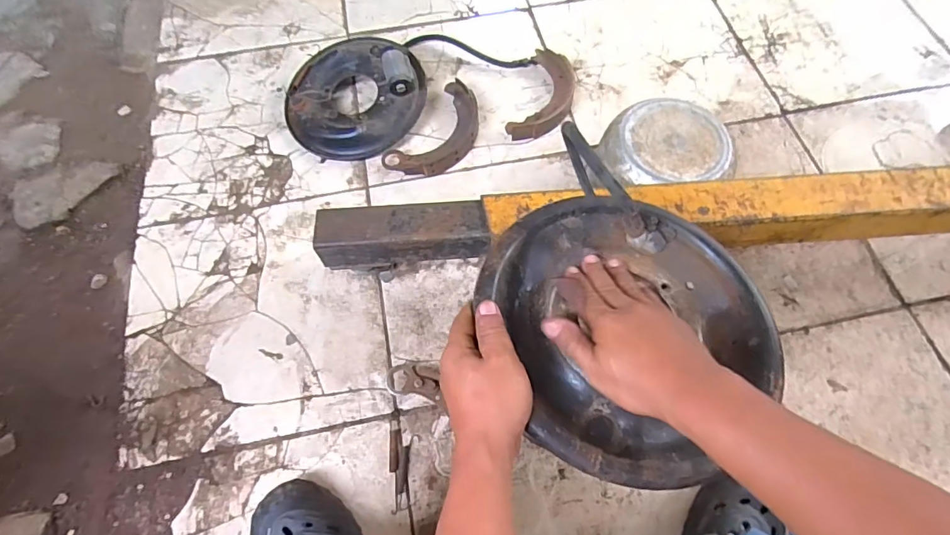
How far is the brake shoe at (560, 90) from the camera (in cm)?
93.9
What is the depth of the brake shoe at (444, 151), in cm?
90.7
